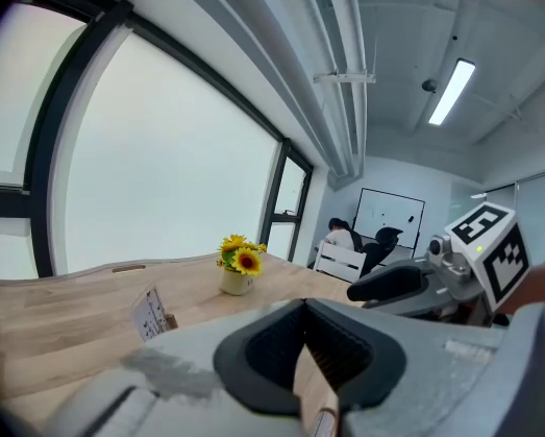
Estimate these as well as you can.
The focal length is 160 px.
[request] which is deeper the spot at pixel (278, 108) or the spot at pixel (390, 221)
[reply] the spot at pixel (390, 221)
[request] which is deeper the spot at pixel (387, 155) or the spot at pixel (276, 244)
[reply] the spot at pixel (387, 155)
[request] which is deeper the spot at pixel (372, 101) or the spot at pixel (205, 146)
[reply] the spot at pixel (372, 101)
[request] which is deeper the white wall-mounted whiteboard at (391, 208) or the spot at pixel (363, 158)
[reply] the white wall-mounted whiteboard at (391, 208)
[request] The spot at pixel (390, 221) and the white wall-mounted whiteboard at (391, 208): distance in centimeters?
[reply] approximately 24 centimetres
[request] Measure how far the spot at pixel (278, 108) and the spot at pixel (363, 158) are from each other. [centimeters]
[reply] approximately 152 centimetres
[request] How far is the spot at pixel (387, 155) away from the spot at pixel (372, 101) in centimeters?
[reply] approximately 109 centimetres
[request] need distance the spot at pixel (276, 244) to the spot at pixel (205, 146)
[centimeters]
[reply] approximately 151 centimetres
